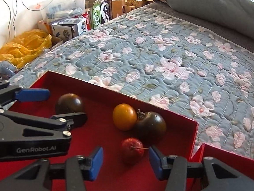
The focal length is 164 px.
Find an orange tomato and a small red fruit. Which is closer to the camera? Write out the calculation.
Orange tomato: at (125, 117), depth ≈ 19.4 cm
Small red fruit: at (131, 153), depth ≈ 16.9 cm
Compare the depths: 16.9 < 19.4
Answer: small red fruit
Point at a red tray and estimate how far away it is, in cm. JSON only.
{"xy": [145, 178], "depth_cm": 16.9}
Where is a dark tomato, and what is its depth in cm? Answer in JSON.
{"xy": [69, 103], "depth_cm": 19.9}
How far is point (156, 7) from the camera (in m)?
0.53
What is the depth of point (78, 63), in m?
0.30
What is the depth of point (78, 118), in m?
0.20
